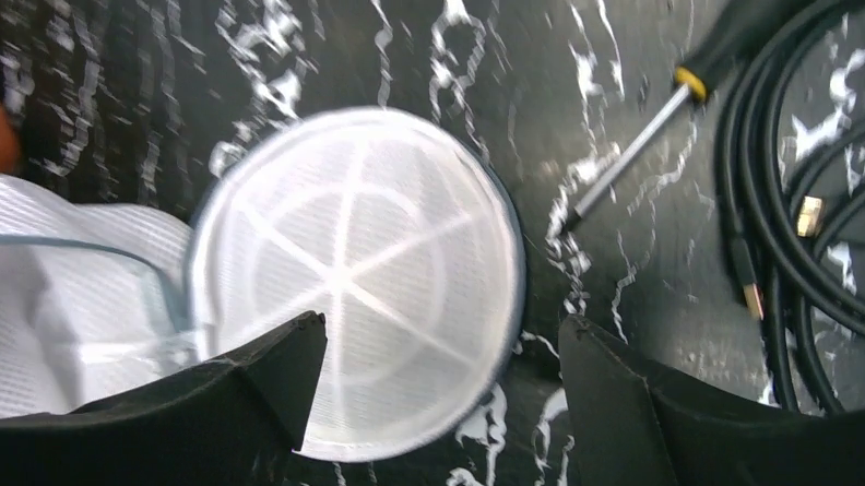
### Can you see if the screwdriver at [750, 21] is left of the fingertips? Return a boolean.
False

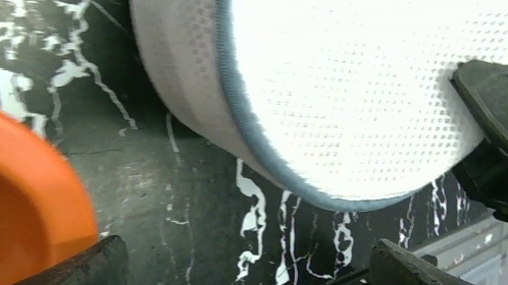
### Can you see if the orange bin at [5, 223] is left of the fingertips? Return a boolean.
True

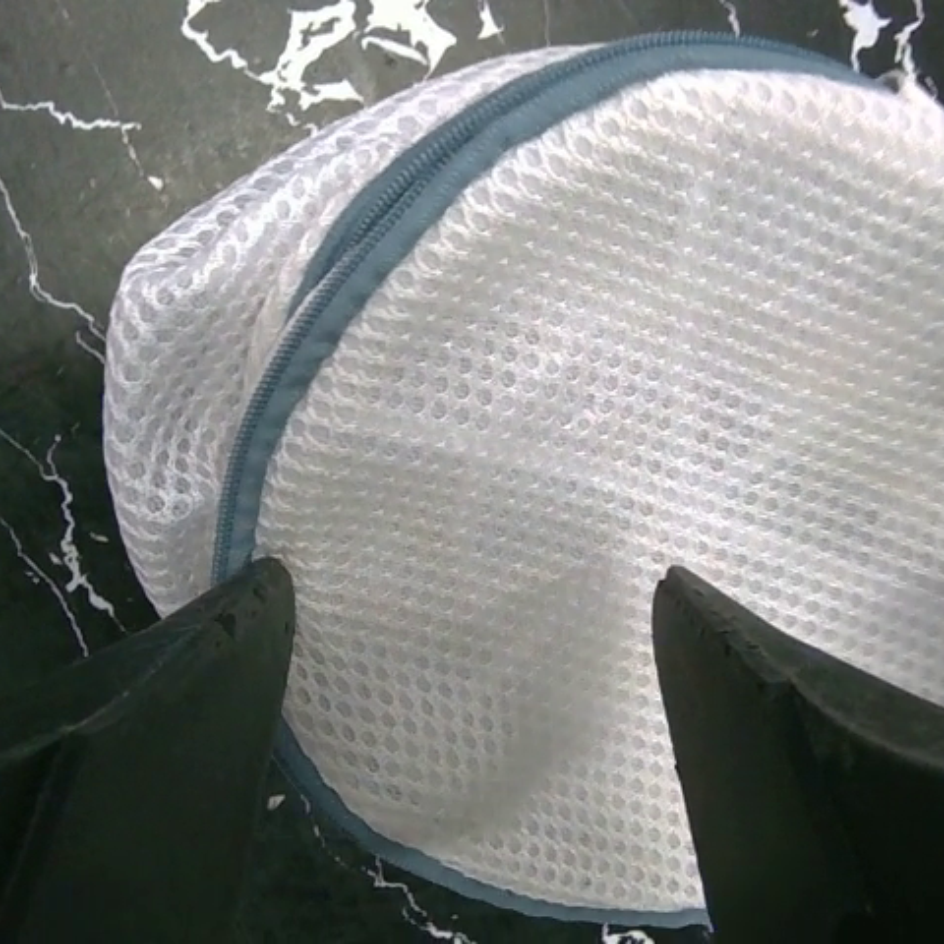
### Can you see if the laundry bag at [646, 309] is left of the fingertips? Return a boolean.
False

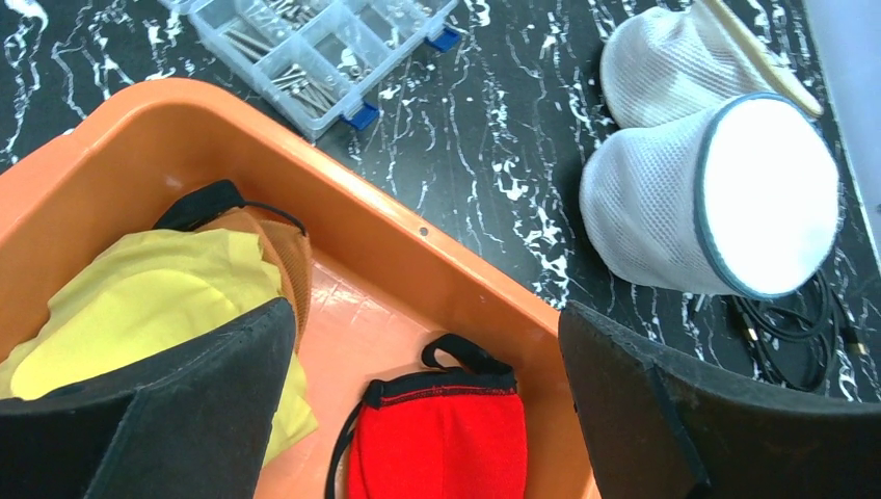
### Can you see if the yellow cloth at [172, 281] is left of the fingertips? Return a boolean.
True

